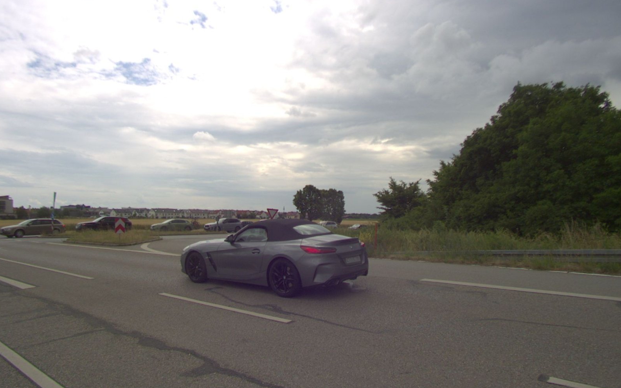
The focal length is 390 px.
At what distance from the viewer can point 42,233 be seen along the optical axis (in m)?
29.6

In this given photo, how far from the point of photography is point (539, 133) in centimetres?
2079

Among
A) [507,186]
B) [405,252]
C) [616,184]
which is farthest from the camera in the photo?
[507,186]

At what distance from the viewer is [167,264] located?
1138 cm

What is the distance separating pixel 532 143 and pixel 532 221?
4307 millimetres

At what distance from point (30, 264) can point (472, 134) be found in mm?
24513

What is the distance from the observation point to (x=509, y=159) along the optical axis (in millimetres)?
24045

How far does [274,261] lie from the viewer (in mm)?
6765

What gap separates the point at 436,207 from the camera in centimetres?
2663

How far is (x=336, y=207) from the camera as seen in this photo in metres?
78.1

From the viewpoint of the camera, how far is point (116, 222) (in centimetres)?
1893

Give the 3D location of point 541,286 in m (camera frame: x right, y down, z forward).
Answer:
(4.23, 1.66, 7.50)

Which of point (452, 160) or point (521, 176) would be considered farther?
point (452, 160)

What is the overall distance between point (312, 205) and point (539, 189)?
179 feet

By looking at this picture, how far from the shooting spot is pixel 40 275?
9.60 meters

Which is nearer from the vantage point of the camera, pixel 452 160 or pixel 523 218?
pixel 523 218

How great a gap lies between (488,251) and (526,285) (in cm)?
434

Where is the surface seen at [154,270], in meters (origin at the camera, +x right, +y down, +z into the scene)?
(-4.26, 2.03, 10.29)

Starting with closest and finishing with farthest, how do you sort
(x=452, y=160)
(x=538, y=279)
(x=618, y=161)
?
(x=538, y=279)
(x=618, y=161)
(x=452, y=160)

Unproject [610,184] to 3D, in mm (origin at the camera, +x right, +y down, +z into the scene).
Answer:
(13156, -383, 18334)

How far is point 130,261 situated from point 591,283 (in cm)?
1223

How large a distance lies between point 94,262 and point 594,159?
21.3 m

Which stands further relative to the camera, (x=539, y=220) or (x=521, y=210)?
(x=521, y=210)
